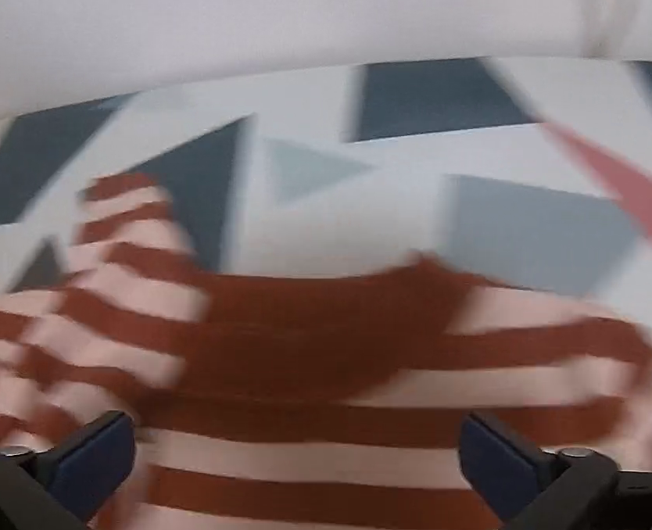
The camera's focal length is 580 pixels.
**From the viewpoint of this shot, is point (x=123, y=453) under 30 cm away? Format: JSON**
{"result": true}

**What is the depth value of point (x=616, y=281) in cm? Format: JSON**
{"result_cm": 24.2}

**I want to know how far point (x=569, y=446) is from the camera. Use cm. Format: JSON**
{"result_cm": 19.8}

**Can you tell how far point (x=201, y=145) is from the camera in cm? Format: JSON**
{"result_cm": 33.7}

